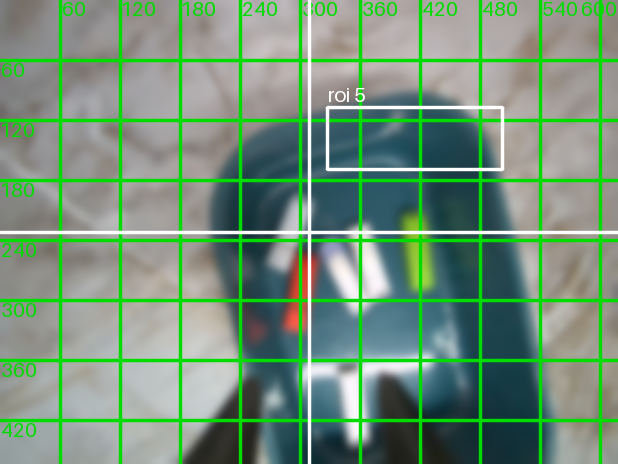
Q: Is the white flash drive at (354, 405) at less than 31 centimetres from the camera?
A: Yes.
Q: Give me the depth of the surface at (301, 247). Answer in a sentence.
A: The scene depth at the surface at (301, 247) is 20.2 centimetres.
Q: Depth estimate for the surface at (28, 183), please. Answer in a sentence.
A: From where the picture was taken, the surface at (28, 183) is about 19.8 centimetres away.
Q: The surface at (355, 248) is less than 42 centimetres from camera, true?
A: Yes.
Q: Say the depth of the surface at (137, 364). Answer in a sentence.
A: Relative to the camera, the surface at (137, 364) sits at a depth of 20.0 centimetres.
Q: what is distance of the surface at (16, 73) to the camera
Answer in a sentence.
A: From the lens, the surface at (16, 73) is about 19.8 centimetres away.
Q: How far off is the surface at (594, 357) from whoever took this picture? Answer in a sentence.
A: The z-distance from the camera to the surface at (594, 357) is 21.3 centimetres.
